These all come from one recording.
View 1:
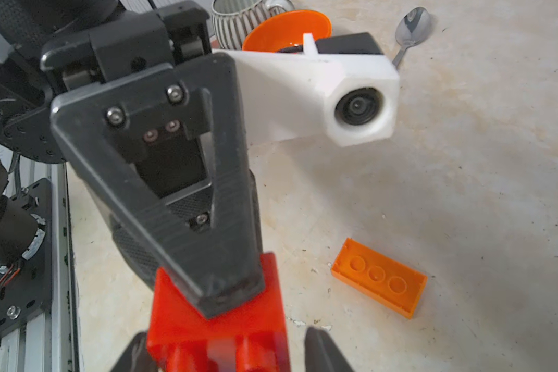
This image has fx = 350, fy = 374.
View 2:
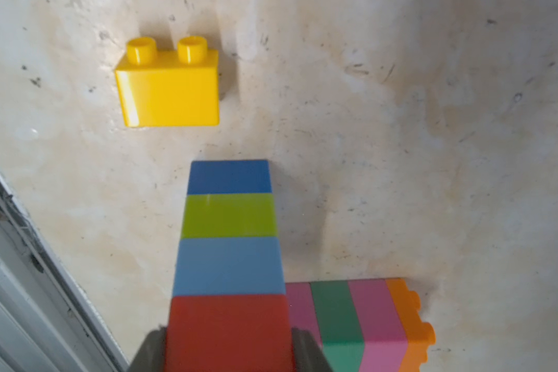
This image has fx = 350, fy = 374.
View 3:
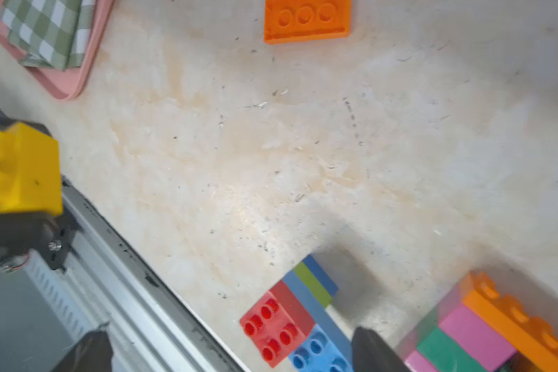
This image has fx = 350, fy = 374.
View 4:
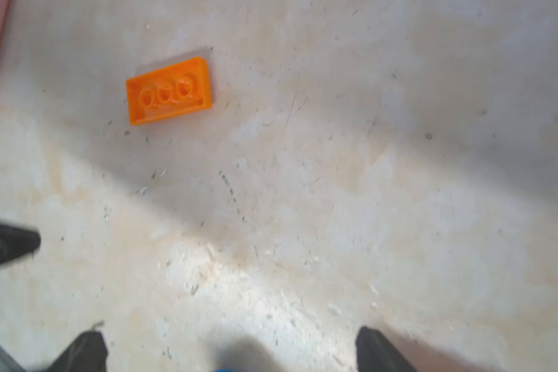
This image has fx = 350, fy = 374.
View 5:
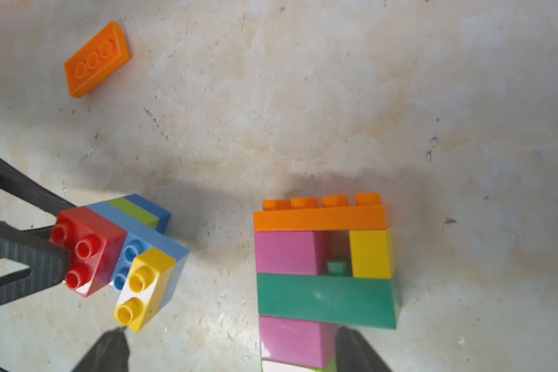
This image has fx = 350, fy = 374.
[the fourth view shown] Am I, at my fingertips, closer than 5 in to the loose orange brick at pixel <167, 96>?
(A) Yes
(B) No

(B) No

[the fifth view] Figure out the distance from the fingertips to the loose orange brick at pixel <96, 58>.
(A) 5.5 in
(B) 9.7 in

(B) 9.7 in

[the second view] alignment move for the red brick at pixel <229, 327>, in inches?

left 0.1 in / up 0.4 in

